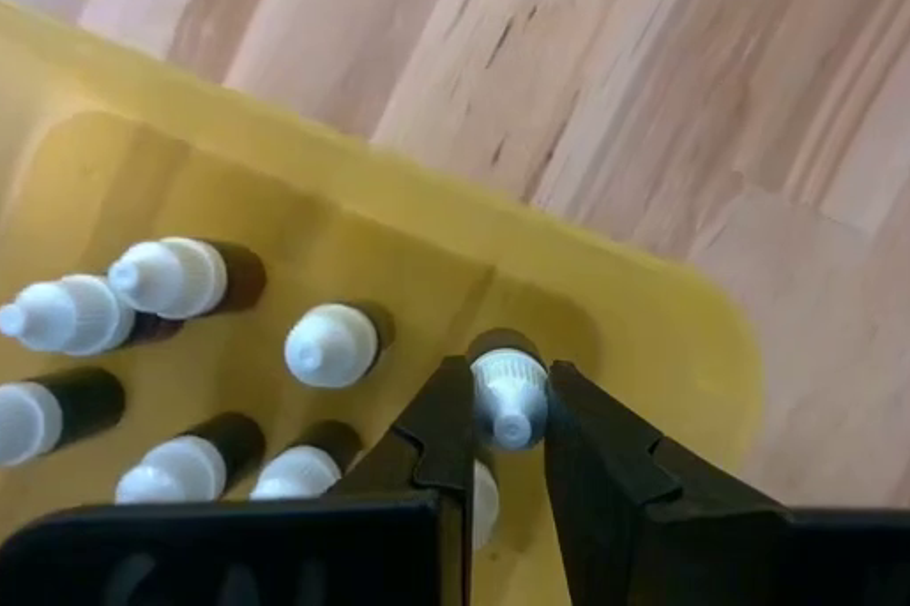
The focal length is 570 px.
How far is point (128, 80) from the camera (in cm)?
15.5
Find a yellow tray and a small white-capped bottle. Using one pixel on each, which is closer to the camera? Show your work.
Yellow tray: at (82, 152), depth ~ 15.4 cm
Small white-capped bottle: at (27, 417), depth ~ 12.3 cm
Compare the depths: 12.3 < 15.4
Closer to the camera: small white-capped bottle
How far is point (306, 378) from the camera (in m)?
0.114
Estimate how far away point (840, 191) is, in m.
0.153
